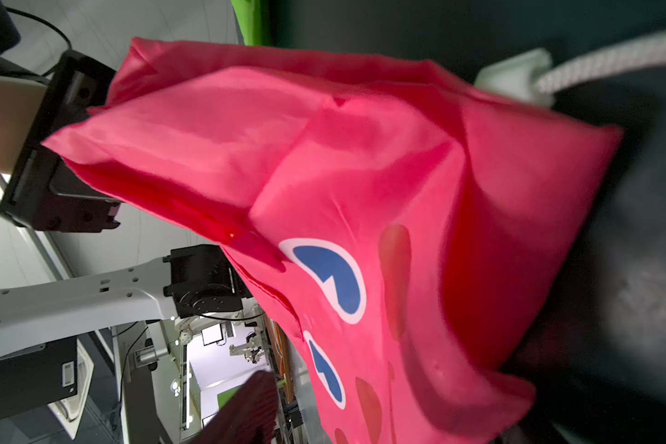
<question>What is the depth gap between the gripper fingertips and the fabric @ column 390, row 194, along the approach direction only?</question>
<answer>7 millimetres in the pointing direction.</answer>
